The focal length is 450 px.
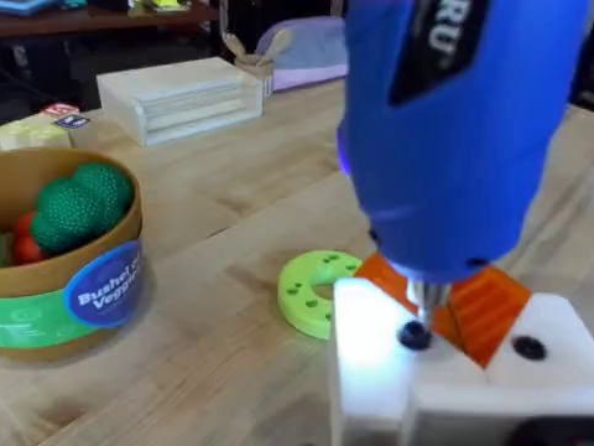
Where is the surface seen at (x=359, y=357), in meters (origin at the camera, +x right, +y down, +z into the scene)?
(0.016, 0.033, 0.111)

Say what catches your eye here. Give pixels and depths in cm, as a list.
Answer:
- screw (415,335): 11.8 cm
- bucket (30,268): 24.9 cm

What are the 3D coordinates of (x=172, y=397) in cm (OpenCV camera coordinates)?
(-8.3, 11.6, 30.2)

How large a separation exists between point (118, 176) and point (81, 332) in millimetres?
108

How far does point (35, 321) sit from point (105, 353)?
0.202 feet

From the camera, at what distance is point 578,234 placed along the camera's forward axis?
497mm

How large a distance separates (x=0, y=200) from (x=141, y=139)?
0.230m

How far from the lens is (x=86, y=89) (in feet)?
8.609

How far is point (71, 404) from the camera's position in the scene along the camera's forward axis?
0.293 m

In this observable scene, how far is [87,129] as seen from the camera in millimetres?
541

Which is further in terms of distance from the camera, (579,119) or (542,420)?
(579,119)

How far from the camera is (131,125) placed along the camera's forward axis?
0.564 m

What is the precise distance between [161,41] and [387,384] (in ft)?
12.156

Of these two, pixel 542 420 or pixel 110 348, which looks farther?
pixel 110 348

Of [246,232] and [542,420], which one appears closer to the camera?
[542,420]

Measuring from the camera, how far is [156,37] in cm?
336.0

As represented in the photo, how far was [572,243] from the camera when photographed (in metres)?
0.483

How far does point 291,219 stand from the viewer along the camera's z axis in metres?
0.469
